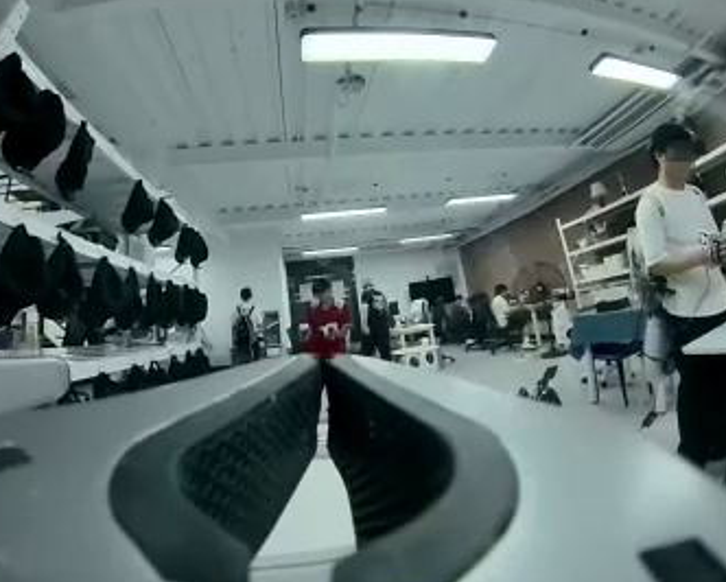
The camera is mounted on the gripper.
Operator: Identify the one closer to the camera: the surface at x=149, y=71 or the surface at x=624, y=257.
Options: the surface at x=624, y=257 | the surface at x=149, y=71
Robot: the surface at x=149, y=71
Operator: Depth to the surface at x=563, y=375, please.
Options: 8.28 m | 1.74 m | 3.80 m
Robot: 3.80 m
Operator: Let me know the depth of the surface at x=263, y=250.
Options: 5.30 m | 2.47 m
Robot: 5.30 m
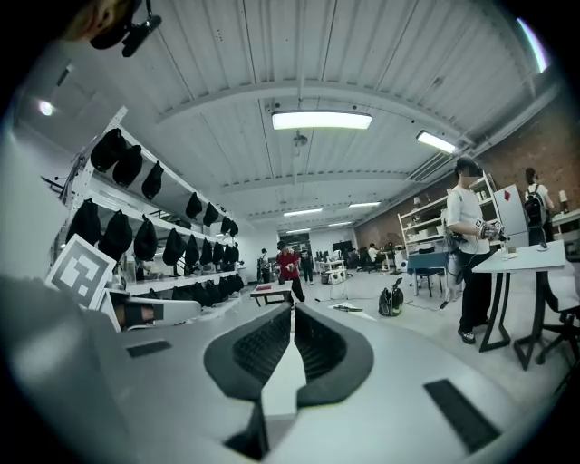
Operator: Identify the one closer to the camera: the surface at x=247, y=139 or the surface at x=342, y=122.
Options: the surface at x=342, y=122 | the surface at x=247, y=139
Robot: the surface at x=342, y=122
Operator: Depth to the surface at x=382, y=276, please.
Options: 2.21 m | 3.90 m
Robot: 3.90 m
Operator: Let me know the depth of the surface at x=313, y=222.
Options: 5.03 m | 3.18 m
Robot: 5.03 m
